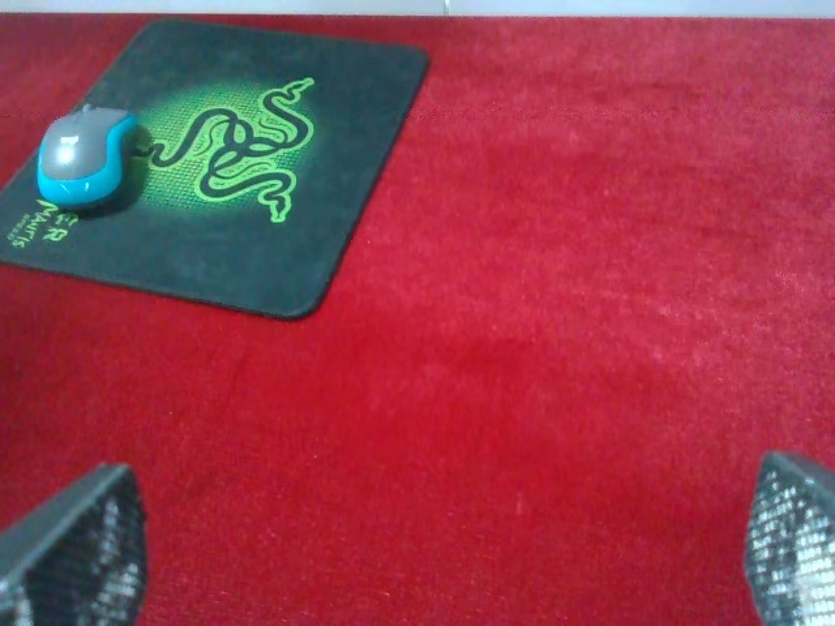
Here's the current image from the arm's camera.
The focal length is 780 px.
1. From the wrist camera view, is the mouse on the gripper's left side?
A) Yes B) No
A)
